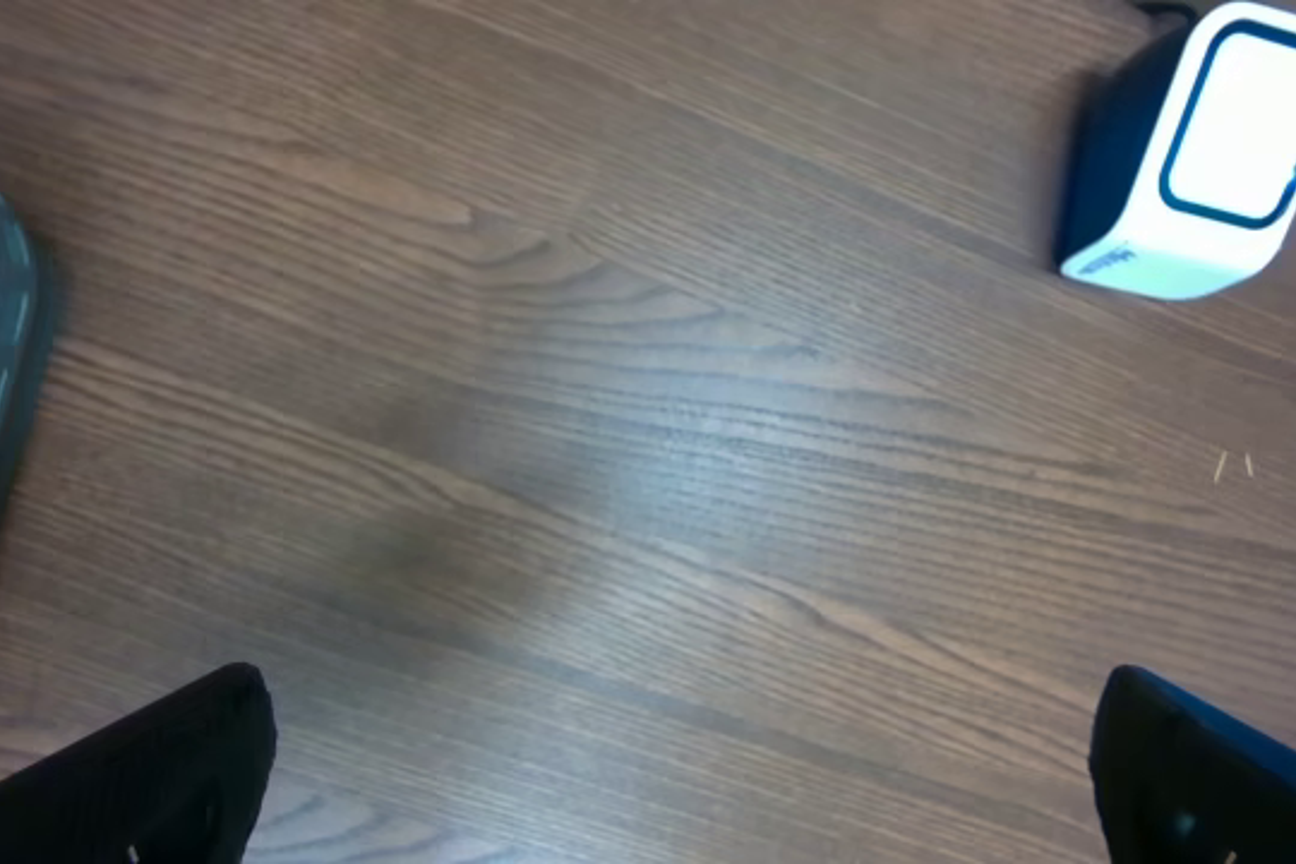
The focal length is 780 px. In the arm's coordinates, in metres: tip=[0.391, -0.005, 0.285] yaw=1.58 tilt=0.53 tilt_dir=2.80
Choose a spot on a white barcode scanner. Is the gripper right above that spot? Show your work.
White barcode scanner: at (1208, 121)
Where the gripper would land: (549, 524)
Error right in the image ≈ 0.295 m
Error up in the image ≈ 0.192 m
Image right, in the arm's axes = (cos(yaw), sin(yaw)) = (cos(1.58), sin(1.58)) = (-0.009, 1.000)
Image up, in the arm's axes = (-sin(yaw), cos(yaw)) = (-1.000, -0.009)
Move = error right × image right + error up × image up = 0.295 × (-0.009, 1.000) + 0.192 × (-1.000, -0.009) = (-0.195, 0.293) m
New position = tip + move = (0.391, -0.005) + (-0.195, 0.293) = (0.196, 0.288) m
Length of the move = √((-0.195)² + 0.293²) = 0.352 m
Lined up (within 0.02 m)? 0.352 ≥ 0.02, so no
